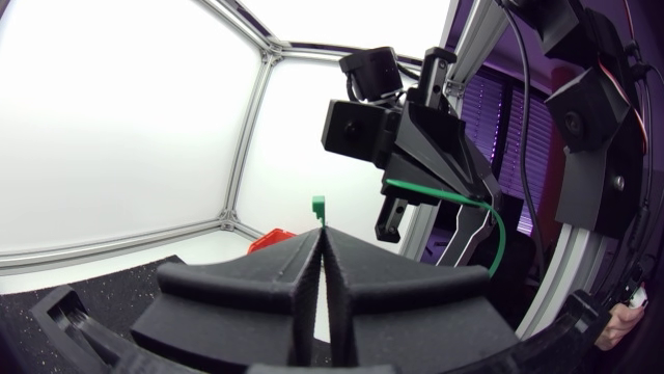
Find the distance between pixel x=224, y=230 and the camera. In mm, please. Somewhere near 895 millimeters.
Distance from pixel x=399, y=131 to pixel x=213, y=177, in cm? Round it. 84 centimeters
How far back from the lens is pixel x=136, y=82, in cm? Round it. 43 centimeters, roughly.
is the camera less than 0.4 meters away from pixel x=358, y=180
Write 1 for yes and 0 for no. 0
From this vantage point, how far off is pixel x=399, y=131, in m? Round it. Somewhere near 0.15 meters.
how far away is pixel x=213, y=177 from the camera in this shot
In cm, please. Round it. Roughly 84 centimeters from the viewpoint.
